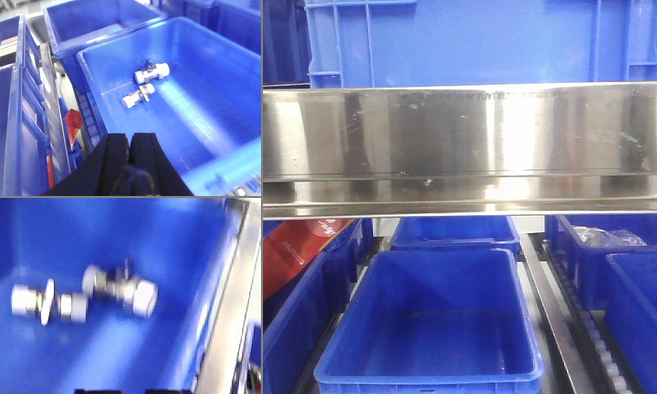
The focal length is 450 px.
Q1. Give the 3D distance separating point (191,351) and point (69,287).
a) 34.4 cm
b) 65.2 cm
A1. a)

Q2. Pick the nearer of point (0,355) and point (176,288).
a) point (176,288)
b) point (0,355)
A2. b)

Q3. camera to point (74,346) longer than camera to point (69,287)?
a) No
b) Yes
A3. a)

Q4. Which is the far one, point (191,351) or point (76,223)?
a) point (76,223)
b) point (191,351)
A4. a)

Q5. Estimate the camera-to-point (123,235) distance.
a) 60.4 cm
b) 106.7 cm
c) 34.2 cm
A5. a)

